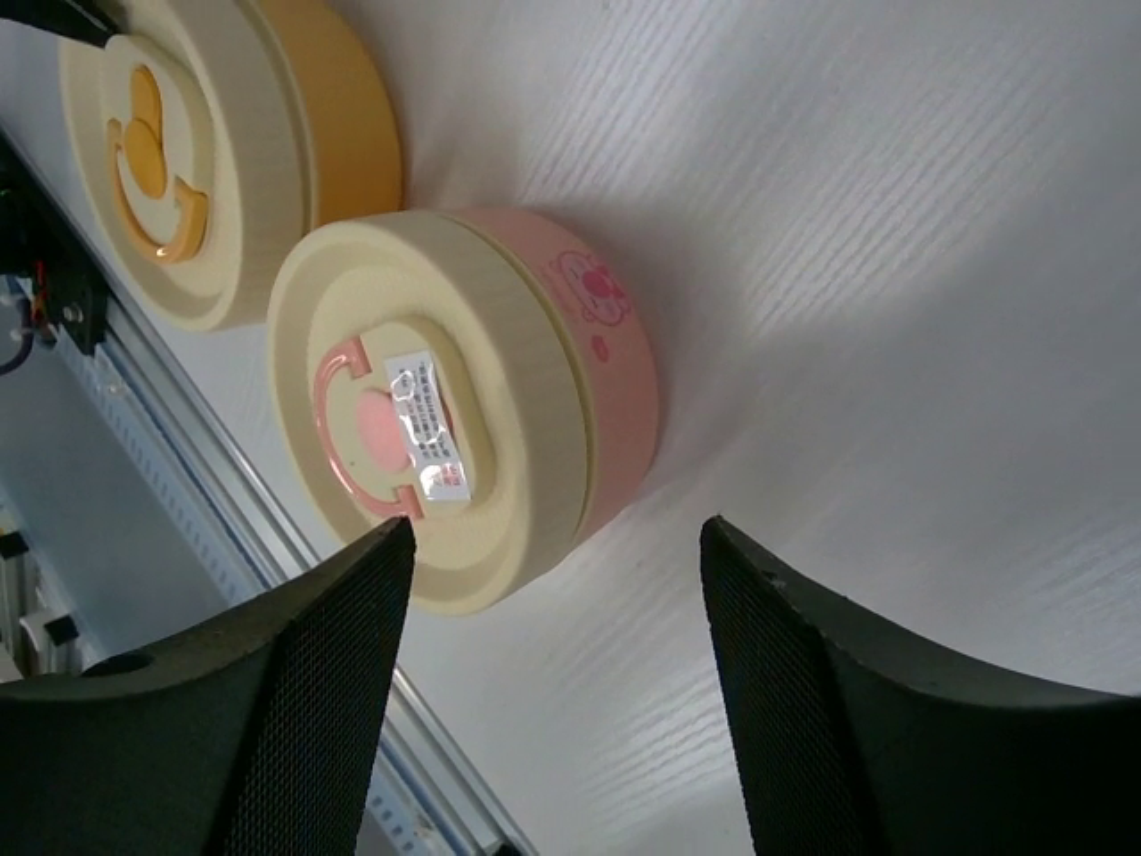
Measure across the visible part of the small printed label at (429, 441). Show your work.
Physical size: about 3.9 cm
Edges: (405, 356), (447, 500)
Size in the image = sqrt((447 - 405)^2 + (500 - 356)^2) = 150 px
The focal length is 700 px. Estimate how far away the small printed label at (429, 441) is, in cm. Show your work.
Depth = focal length * physical size / size in the image = 700 * 3.9 / 150 = 18.2 cm
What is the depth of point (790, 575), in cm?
11.0
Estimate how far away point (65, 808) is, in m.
0.052
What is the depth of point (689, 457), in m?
0.212
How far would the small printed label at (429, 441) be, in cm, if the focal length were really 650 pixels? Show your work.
Depth = focal length * physical size / size in the image = 650 * 3.9 / 150 = 16.9 cm
